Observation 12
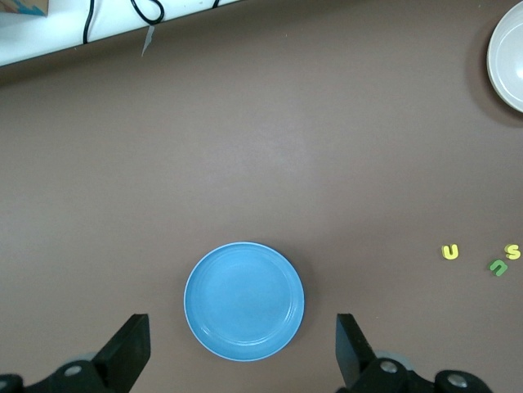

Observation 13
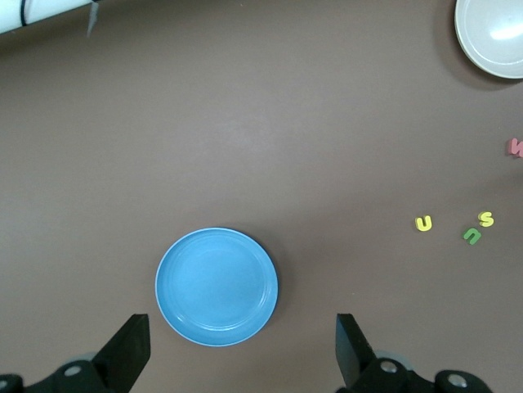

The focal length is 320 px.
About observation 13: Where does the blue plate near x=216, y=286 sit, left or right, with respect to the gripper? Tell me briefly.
left
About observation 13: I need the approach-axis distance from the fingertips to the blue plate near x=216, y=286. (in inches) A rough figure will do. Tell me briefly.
Something like 14 inches.
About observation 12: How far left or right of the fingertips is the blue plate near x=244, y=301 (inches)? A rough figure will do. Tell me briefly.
Looks like 1 inch left.
